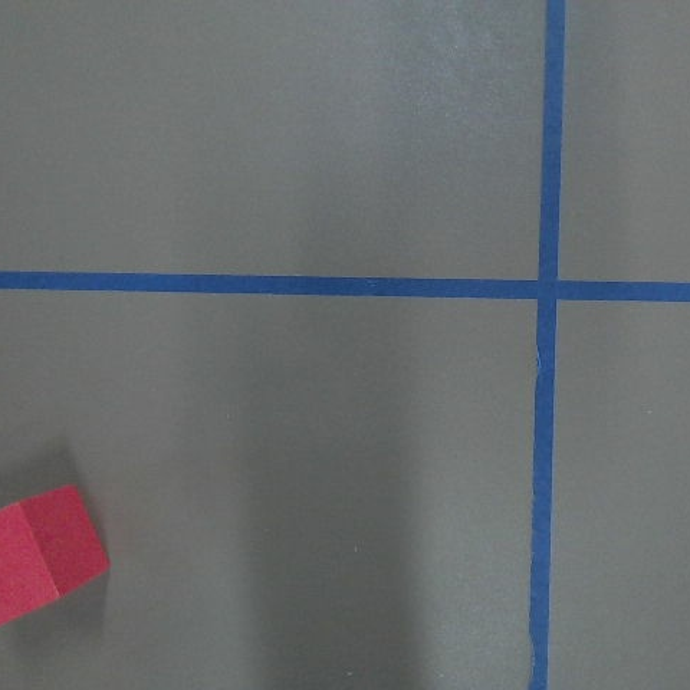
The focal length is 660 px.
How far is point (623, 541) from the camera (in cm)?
34.7
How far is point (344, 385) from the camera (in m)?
0.359
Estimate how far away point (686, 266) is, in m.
0.346
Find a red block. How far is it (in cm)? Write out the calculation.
Location: (17, 559)
Opposite edges: (1, 509), (44, 604)
Size in the image = √((44 - 1)² + (604 - 509)²) = 104 px
Real size ≈ 5.0 cm
Depth = focal length · real size / size in the image = 660 · 5.0 / 104 = 31.7 cm
